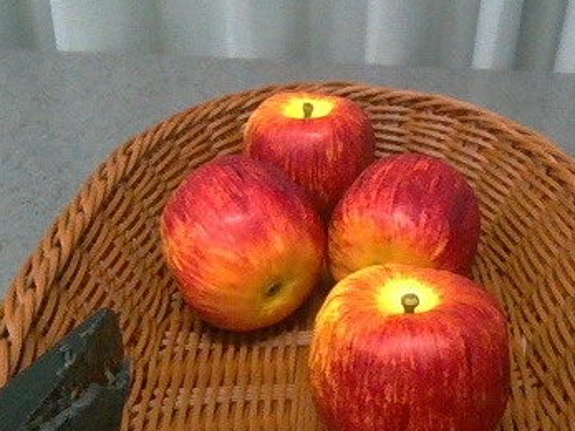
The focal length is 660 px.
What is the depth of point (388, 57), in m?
0.631
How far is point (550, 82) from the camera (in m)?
0.604
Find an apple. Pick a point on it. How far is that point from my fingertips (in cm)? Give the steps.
Where the fingertips would meet: at (394, 299), depth ≈ 10.2 cm
Apple: at (241, 231), depth ≈ 26.3 cm
Forward = object depth − fingertip depth = 26.3 − 10.2 = 16.1 cm
Right of the fingertips ≈ -4.5 cm
Down from the fingertips ≈ 0.2 cm
Total distance = √(forward² + right² + down²) = √(16.1² + (-4.5)² + 0.2²) = 16.7 cm
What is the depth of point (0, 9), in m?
0.625
